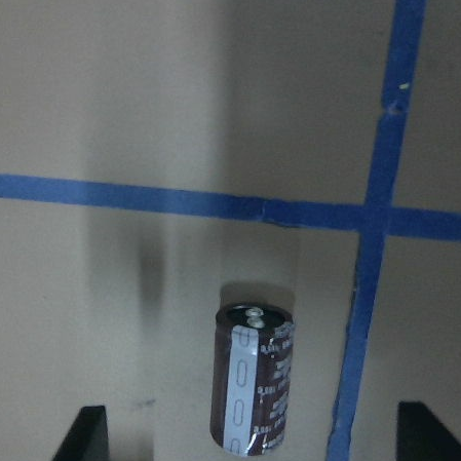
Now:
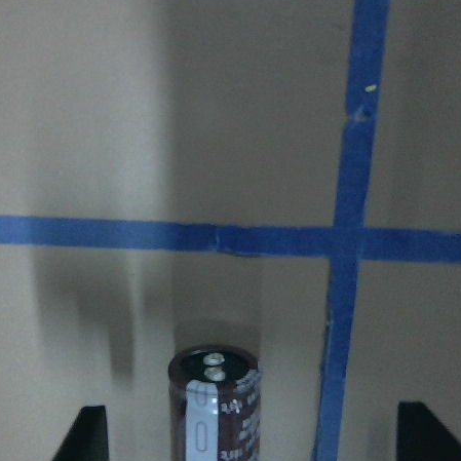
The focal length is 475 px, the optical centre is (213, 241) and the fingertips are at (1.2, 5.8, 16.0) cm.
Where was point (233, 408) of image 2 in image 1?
[270, 349]
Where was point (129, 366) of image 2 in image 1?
[180, 317]
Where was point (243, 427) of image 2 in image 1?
[278, 368]
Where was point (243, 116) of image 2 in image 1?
[291, 105]
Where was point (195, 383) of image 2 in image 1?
[239, 327]
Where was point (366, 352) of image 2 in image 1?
[386, 318]
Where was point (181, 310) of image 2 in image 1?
[227, 271]
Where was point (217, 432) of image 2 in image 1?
[255, 370]
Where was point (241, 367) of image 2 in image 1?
[278, 319]
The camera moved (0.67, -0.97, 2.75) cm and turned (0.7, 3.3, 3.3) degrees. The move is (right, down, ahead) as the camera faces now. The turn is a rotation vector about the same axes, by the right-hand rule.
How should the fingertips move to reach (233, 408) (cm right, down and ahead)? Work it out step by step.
In image 1: (270, 349)
Lens distortion: small
Without the rotation = (270, 349) rotated by (-0.7, -3.3, -3.3) degrees = (249, 352)
Parallax in y = 352 - 408 = -56 px
Pixels from centre = 352 - 241 = 111 px
Depth = (focal length · move down - pixels from centre · move ahead) / parallax = (475 · (-0.97) - 111 · 2.75) / (-56) = (-460.75 - 305.25) / (-56) = -766 / (-56) = 13.7 cm
Right of the camera = (x - centre x) · depth / focal length = (233 - 213) · 13.7 / 475 = 0.6 cm
Down from the camera = (y - centre y) · depth / focal length = (408 - 241) · 13.7 / 475 = 4.8 cm
From the fingertips = (right, down, depth) - fingertips = (0.6, 4.8, 13.7) - (1.2, 5.8, 16.0) = (-0.6, -1.0, -2.3) cm
Between the fingers? maybe
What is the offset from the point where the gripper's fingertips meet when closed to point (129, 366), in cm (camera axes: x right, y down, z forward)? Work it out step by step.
In image 1: (180, 317)
Lens distortion: small
Without the rotation = (180, 317) rotated by (-0.7, -3.3, -3.3) degrees = (157, 326)
Parallax in y = 326 - 366 = -40 px
Pixels from centre = 326 - 241 = 85 px
Depth = (focal length · move down - pixels from centre · move ahead) / parallax = (475 · (-0.97) - 85 · 2.75) / (-40) = (-460.75 - 233.75) / (-40) = -694.5 / (-40) = 17.4 cm
Right of the camera = (x - centre x) · depth / focal length = (129 - 213) · 17.4 / 475 = -3.1 cm
Down from the camera = (y - centre y) · depth / focal length = (366 - 241) · 17.4 / 475 = 4.6 cm
From the fingertips = (right, down, depth) - fingertips = (-3.1, 4.6, 17.4) - (1.2, 5.8, 16.0) = (-4.3, -1.2, 1.4) cm
Between the fingers? maybe
